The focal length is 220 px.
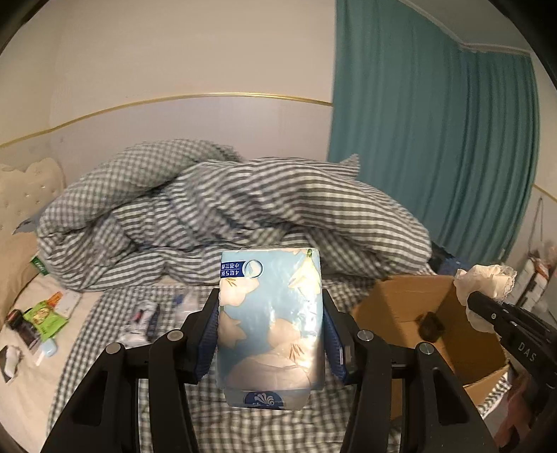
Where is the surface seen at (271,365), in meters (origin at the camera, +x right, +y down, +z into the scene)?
(-0.002, 0.060, 0.081)

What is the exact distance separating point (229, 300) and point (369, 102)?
5.529ft

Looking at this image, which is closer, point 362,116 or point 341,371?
point 341,371

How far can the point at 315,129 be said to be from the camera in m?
1.30

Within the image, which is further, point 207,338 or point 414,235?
point 414,235

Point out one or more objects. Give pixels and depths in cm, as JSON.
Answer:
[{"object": "teal pleated curtain", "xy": [437, 155], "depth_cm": 160.8}, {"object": "pale blue flower-printed tissue pack", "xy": [270, 322], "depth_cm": 8.9}, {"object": "grey-and-white checked duvet", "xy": [224, 208], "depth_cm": 48.2}]

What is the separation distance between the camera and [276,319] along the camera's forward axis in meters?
0.09

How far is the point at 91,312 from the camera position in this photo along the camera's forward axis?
383 millimetres

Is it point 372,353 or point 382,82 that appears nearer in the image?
point 372,353

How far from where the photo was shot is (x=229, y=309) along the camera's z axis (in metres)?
0.09

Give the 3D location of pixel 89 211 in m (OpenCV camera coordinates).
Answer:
(-0.452, -0.045, 0.378)

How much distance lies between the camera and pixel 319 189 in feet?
1.51

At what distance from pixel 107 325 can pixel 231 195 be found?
45.8cm

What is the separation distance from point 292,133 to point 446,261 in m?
1.63

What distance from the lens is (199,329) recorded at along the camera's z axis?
0.247 feet

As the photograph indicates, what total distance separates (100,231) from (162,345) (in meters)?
0.59

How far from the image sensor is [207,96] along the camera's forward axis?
1084 millimetres

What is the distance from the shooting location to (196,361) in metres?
0.06
